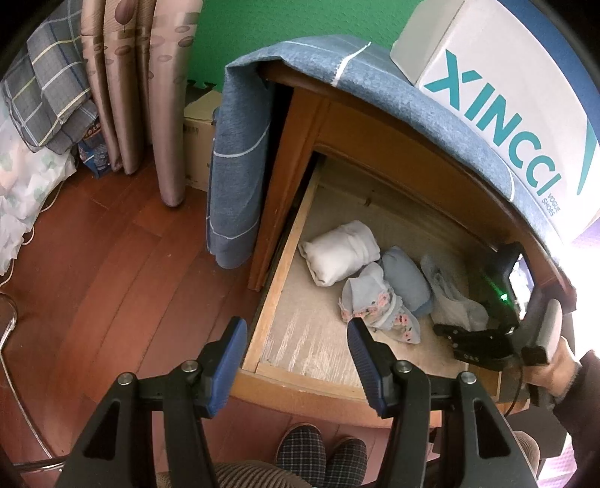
Compute the depth of the drawer near (270,300) in camera coordinates. 18.2cm
Pick the farther one: point (428,231) or point (158,172). point (158,172)
Can you tell how far point (191,256) is from the camera? 50.4cm
